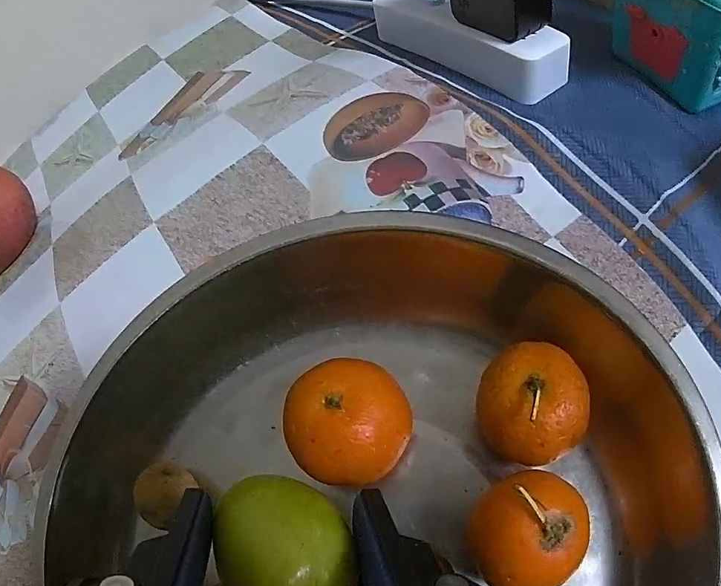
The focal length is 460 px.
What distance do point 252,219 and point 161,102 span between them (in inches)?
6.70

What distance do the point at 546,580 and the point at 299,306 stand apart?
122 millimetres

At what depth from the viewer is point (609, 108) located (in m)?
0.206

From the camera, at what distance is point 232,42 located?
0.305 metres

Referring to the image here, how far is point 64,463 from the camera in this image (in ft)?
0.437

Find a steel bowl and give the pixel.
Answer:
(674, 365)

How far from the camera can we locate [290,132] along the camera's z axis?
8.59 inches

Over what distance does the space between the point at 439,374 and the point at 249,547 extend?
0.286 ft

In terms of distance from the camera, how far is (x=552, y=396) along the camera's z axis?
0.118 metres

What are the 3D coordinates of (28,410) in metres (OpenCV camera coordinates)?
(-0.165, 0.053, 0.179)

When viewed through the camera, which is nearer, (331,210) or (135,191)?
(331,210)

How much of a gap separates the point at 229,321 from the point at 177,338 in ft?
0.068

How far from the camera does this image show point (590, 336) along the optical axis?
0.428ft

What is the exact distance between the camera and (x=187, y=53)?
0.309 m

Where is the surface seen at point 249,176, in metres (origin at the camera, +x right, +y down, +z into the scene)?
(-0.051, -0.057, 0.210)

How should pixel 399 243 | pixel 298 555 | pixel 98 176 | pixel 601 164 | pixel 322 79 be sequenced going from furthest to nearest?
1. pixel 98 176
2. pixel 322 79
3. pixel 601 164
4. pixel 399 243
5. pixel 298 555

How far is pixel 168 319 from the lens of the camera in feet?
0.507

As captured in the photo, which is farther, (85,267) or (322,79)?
(322,79)

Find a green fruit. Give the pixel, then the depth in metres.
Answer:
(284, 555), 0.092 metres
